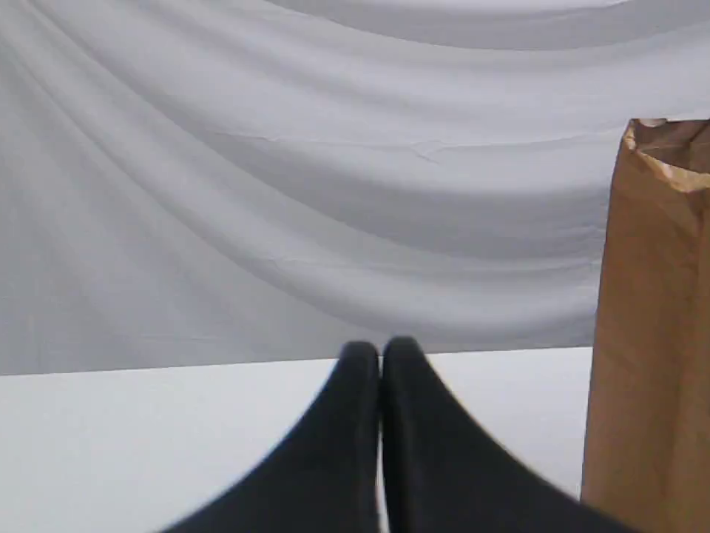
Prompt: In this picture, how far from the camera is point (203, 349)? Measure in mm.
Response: About 1391 millimeters from the camera.

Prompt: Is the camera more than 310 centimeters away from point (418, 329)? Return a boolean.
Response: False

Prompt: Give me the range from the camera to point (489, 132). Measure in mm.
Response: Roughly 1248 millimeters from the viewpoint.

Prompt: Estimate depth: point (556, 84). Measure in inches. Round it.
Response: Approximately 48 inches.

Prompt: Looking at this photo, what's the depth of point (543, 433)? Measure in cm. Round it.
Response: Roughly 57 centimeters.

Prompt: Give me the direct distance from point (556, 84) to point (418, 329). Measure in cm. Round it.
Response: The distance is about 55 centimeters.

